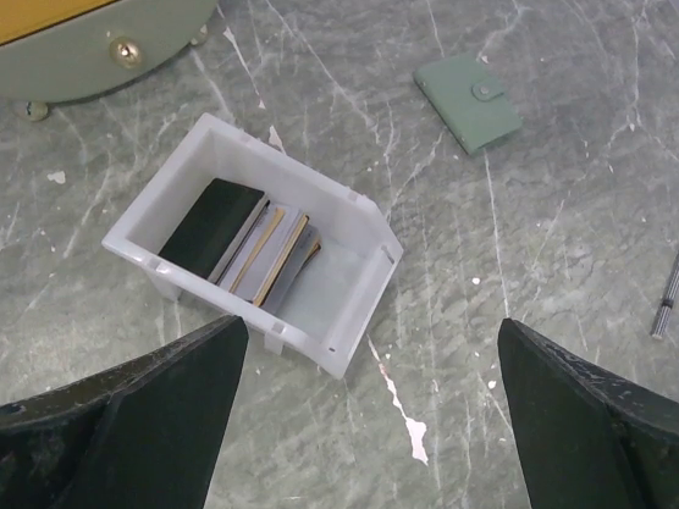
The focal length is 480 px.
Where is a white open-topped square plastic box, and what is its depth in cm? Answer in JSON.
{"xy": [321, 320], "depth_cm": 39.9}
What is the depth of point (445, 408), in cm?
40.2
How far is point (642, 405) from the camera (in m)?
0.081
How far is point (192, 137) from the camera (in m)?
0.337
